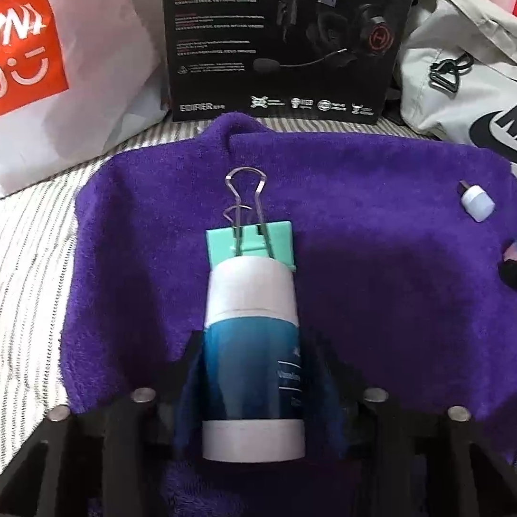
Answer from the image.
Input: the blue-and-white Vaseline bottle at x=253, y=417, width
I need it in cm. Leave out the unit.
Output: 3
Input: how far away is the blue-and-white Vaseline bottle at x=253, y=417 from the black headset box at x=277, y=24
I need it in cm. Leave out the unit.
Output: 26
Input: Distance between the teal binder clip at x=264, y=239 and the purple towel at x=396, y=277 please
I need it in cm. Leave out the unit.
Output: 8
Input: Which is farther out, the black headset box at x=277, y=24 or the blue-and-white Vaseline bottle at x=253, y=417?
Output: black headset box
